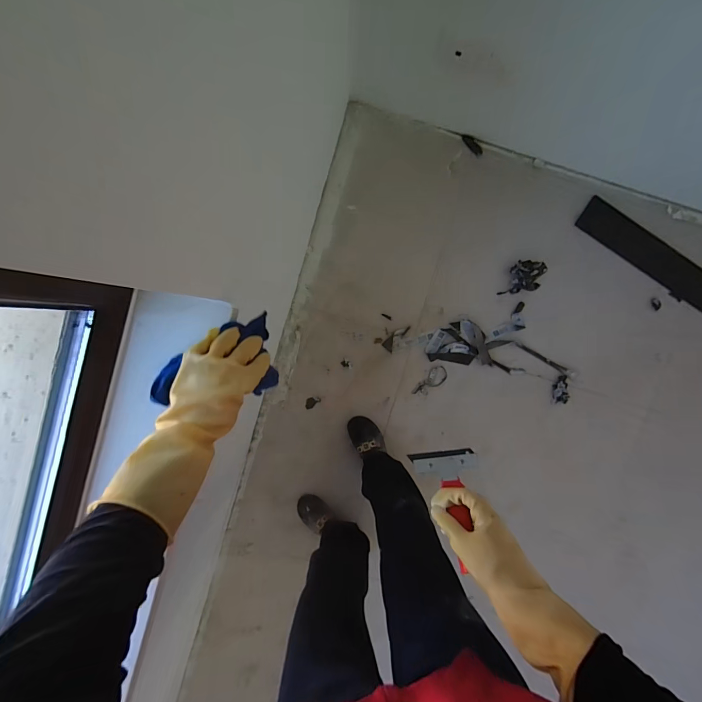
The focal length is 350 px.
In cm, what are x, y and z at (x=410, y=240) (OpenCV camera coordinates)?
(17.4, -32.4, 104.2)

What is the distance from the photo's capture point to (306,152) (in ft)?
3.08

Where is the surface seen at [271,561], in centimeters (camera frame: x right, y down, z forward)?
(-25.6, 67.6, 113.5)

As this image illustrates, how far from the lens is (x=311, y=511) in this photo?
1.08m

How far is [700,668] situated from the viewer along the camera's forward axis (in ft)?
3.63

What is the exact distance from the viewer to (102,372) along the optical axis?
470mm

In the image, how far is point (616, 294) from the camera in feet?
3.50

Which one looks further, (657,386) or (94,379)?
(657,386)

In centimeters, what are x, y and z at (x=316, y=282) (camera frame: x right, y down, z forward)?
(-10.1, -20.3, 104.3)

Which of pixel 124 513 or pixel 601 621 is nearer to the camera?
pixel 124 513

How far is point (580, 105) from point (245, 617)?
1795mm

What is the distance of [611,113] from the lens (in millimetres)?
948

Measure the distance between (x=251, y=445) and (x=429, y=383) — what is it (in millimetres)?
574

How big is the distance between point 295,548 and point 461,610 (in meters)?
0.76

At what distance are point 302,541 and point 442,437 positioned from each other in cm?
55.9

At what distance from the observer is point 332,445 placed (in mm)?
1095

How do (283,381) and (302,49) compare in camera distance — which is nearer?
(302,49)

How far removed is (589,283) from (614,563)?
2.771ft

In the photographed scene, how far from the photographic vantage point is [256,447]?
109.0cm

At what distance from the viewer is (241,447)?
1.08 meters

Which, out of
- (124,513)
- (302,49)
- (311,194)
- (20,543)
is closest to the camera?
(124,513)

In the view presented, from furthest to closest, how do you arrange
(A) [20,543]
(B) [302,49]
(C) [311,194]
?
1. (C) [311,194]
2. (B) [302,49]
3. (A) [20,543]

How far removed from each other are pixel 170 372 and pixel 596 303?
1.19 metres
